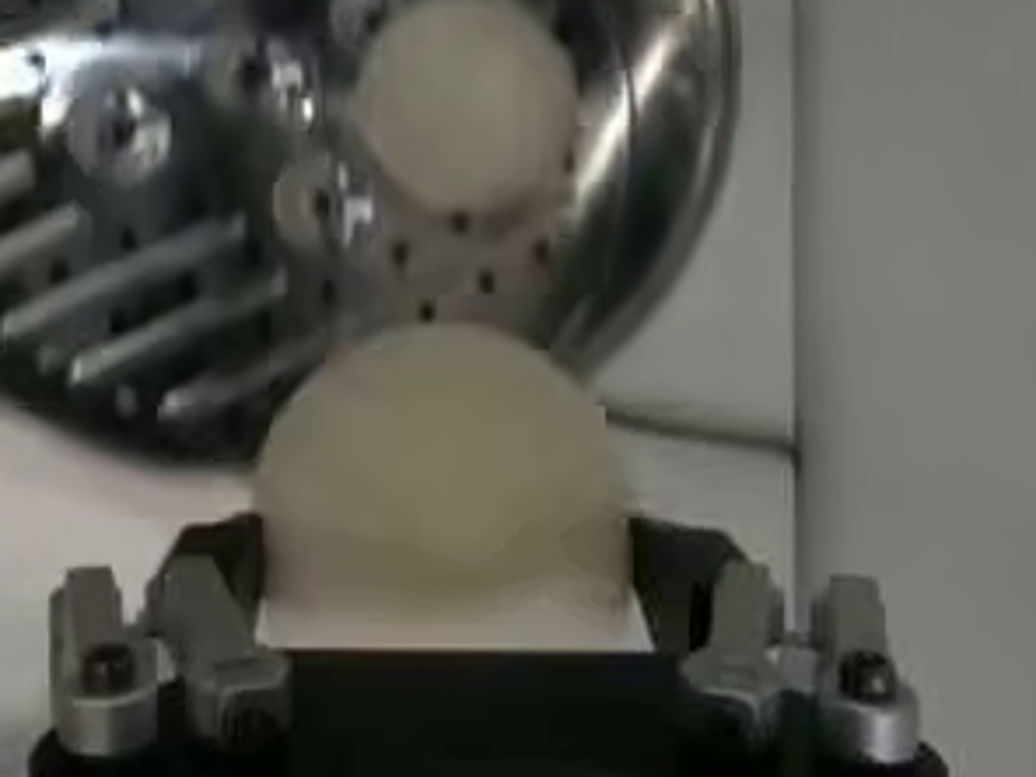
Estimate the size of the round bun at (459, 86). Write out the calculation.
Real size ≈ 7.5 cm
Edges: (410, 9), (530, 198)
Size in the image = √((530 - 410)² + (198 - 9)²) = 224 px
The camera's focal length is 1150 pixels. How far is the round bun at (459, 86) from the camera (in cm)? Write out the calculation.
Depth = focal length · real size / size in the image = 1150 · 7.5 / 224 = 38.5 cm
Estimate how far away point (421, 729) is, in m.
0.15
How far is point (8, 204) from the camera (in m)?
0.37
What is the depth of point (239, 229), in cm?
38.4
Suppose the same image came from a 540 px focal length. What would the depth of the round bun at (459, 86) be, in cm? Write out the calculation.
Depth = focal length · real size / size in the image = 540 · 7.5 / 224 = 18.1 cm
